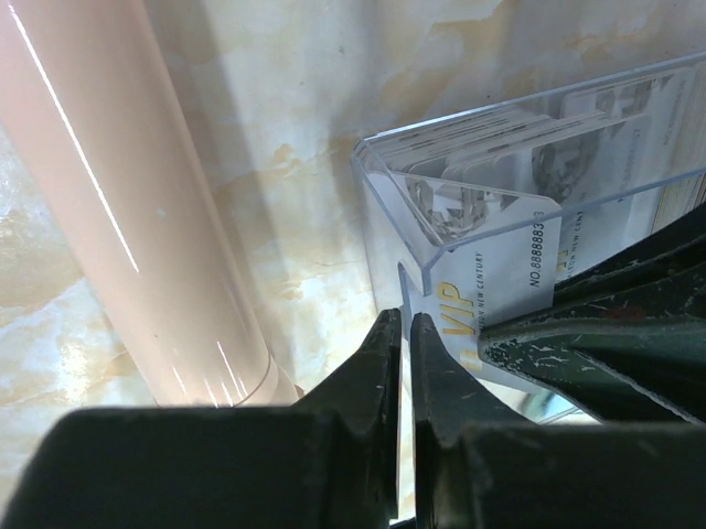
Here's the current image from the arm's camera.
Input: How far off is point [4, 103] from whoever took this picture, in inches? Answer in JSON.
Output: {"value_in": 3.8}
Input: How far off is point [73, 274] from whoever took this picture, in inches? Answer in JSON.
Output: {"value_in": 5.8}
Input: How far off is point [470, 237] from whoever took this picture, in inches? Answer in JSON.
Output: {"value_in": 4.6}
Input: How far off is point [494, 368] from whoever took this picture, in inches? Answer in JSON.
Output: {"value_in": 5.9}
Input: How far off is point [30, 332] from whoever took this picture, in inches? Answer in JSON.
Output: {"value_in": 6.1}
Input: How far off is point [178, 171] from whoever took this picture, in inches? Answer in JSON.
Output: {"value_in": 4.3}
